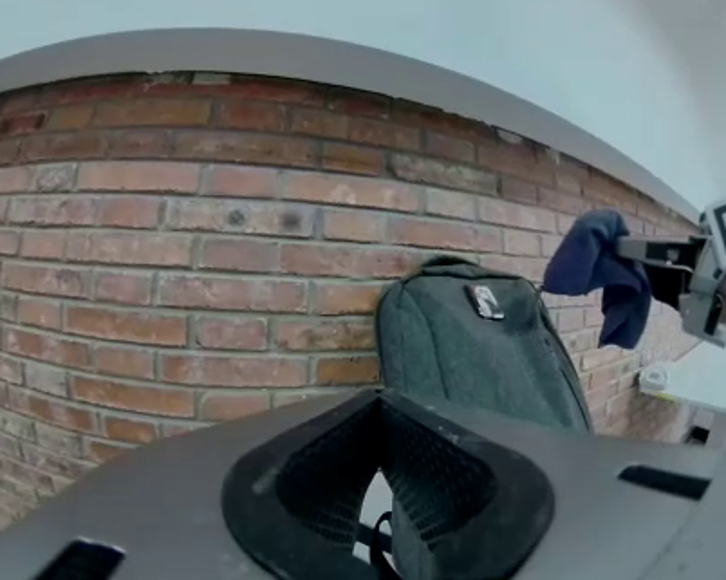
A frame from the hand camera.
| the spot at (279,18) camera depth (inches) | 9.3 |
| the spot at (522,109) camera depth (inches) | 14.4 |
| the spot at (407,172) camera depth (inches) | 17.4 |
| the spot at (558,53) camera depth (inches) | 13.7 |
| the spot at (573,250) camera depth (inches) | 10.8 |
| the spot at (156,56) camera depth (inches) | 10.0 |
